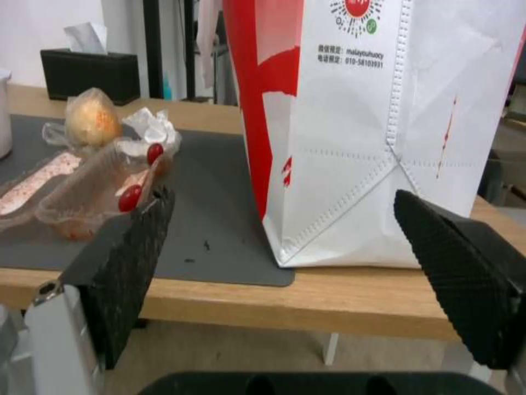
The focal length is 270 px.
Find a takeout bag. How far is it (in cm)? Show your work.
Location: (378, 127)
Opposite edges: (244, 134), (495, 134)
Size in pixels = 495 - 244 = 251 px
Actual size ~ 25.1 cm
Depth = focal length * actual size / size in pixels = 270 * 25.1 / 251 = 27.0 cm
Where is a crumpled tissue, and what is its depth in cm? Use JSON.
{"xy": [150, 127], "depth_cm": 50.3}
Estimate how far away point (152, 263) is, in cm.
10.0
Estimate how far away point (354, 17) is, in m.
0.228
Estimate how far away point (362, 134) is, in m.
0.248
